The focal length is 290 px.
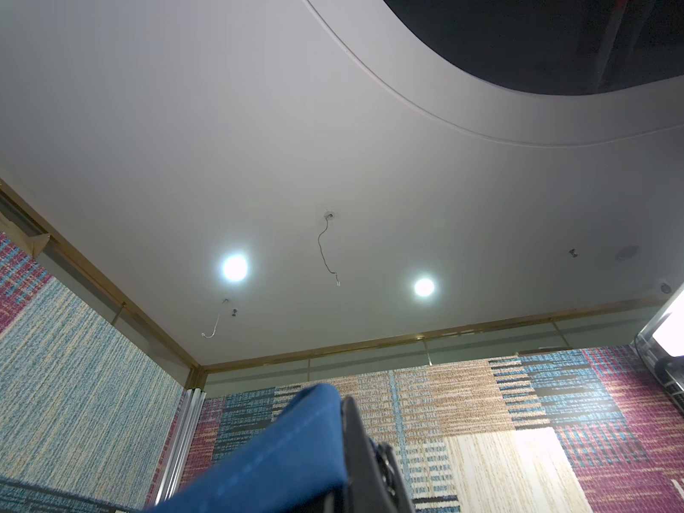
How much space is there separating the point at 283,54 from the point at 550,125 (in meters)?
1.346

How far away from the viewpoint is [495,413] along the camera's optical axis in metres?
0.577

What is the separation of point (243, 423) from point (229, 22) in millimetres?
1344

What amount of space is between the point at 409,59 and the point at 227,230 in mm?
1331

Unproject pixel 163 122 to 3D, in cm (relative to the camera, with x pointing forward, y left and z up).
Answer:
(136.5, 86.3, 60.9)

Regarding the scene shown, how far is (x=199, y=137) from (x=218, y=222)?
49.6 cm

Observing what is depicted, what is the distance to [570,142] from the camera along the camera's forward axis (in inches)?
59.65

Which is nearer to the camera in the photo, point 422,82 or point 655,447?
point 655,447

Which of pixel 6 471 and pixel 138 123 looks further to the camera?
pixel 138 123

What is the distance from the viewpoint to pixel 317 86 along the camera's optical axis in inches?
51.09

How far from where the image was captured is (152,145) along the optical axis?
1.436 metres

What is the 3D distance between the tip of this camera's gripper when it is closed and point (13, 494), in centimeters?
55.9

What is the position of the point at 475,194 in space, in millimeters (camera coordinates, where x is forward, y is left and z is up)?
(1694, -786, 347)

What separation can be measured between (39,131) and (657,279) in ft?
13.447

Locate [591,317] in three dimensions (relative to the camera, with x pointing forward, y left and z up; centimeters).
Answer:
(246.4, -210.5, -48.0)

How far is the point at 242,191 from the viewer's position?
5.330ft

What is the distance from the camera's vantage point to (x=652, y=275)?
2.223 meters

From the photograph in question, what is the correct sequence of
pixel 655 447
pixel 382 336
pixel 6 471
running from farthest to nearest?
pixel 382 336, pixel 655 447, pixel 6 471

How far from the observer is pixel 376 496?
0.062 meters

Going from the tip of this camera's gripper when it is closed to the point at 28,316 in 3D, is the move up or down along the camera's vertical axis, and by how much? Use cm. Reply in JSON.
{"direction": "down", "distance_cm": 3.3}

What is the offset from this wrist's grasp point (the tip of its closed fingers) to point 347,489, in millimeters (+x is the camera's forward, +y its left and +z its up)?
(-32, -3, 1)

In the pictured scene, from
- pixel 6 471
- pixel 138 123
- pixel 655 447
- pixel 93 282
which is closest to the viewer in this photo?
pixel 6 471

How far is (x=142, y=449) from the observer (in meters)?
0.576

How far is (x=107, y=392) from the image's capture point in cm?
51.4

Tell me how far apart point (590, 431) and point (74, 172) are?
7.367ft

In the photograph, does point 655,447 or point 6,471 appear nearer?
point 6,471

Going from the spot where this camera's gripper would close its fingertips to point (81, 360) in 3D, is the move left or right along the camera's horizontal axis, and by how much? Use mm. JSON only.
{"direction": "left", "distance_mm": 427}
